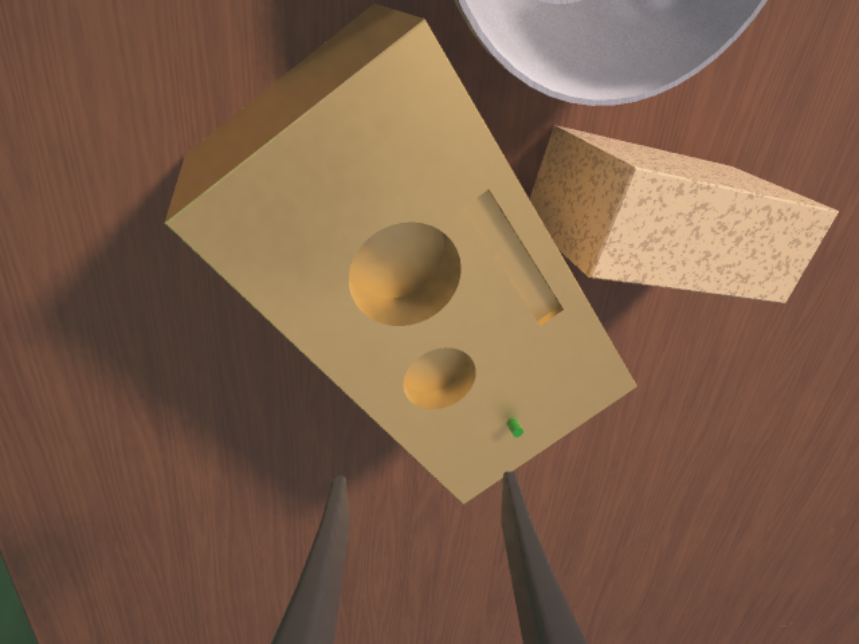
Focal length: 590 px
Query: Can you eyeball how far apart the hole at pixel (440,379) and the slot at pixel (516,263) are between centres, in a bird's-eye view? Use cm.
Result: 5.4 centimetres
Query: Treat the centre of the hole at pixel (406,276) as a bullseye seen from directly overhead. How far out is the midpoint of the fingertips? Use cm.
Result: 2.2 centimetres
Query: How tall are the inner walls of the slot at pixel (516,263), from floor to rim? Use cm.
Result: 0.3 centimetres
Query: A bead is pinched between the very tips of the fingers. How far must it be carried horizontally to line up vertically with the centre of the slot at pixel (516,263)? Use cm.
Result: 5.8 centimetres
